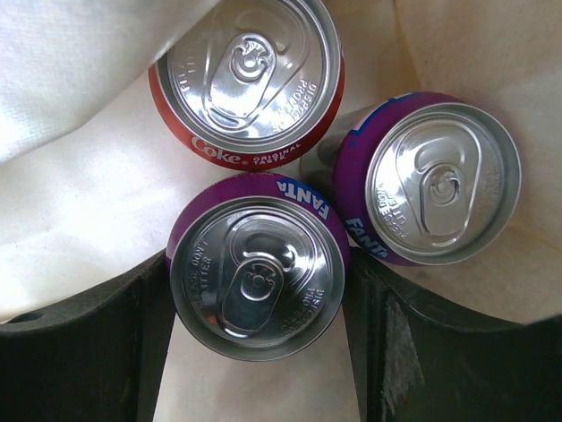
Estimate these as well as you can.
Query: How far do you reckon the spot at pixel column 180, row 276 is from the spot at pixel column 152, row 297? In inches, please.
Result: They're about 0.4 in apart.
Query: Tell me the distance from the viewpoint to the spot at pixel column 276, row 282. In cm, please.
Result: The spot at pixel column 276, row 282 sits about 11.1 cm away.
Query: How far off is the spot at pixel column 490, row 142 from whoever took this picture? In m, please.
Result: About 0.111 m.
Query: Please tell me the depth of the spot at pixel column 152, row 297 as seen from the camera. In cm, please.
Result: The depth is 10.5 cm.
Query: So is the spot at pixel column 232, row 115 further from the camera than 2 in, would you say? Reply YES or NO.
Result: YES.
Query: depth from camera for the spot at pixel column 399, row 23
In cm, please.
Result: Looks like 20.1 cm.
